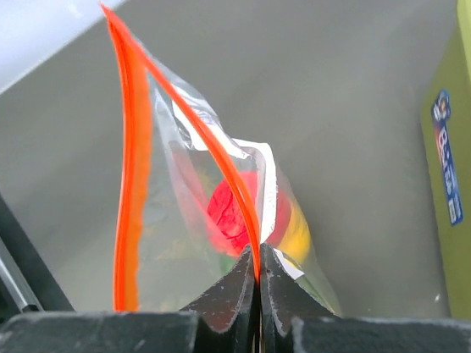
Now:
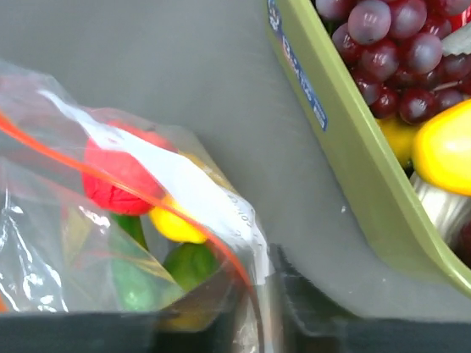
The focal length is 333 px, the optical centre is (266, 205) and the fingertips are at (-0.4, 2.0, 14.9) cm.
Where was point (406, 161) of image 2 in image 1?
out of view
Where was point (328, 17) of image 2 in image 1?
out of view
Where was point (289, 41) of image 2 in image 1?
[449, 136]
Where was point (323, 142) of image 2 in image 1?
[443, 231]
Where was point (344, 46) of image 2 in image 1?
out of view
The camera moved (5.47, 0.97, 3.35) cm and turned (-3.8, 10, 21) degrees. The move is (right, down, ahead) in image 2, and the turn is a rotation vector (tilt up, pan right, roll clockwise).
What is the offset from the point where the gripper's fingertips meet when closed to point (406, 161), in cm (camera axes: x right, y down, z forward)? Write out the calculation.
Match in image 1: out of view, so can't triangulate
Depth by eye ≈ 20.5 cm
Right of the camera = (x − centre x) × depth / focal length = (406 − 266) × 20.5 / 333 = 8.6 cm
Down from the camera = (y − centre y) × depth / focal length = (161 − 205) × 20.5 / 333 = -2.7 cm
From the fingertips = (right, down, depth) − fingertips = (8.6, -2.7, 20.5) − (-0.4, 2.0, 14.9) = (9.0, -4.7, 5.6) cm
Is that point where the fingertips would close? no
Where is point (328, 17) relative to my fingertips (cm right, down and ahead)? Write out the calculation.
Match in image 1: out of view, so can't triangulate
Depth by eye ≈ 18.7 cm
Right of the camera = (x − centre x) × depth / focal length = (328 − 266) × 18.7 / 333 = 3.5 cm
Down from the camera = (y − centre y) × depth / focal length = (17 − 205) × 18.7 / 333 = -10.6 cm
From the fingertips = (right, down, depth) − fingertips = (3.5, -10.6, 18.7) − (-0.4, 2.0, 14.9) = (3.9, -12.6, 3.8) cm
Is that point where the fingertips would close? no
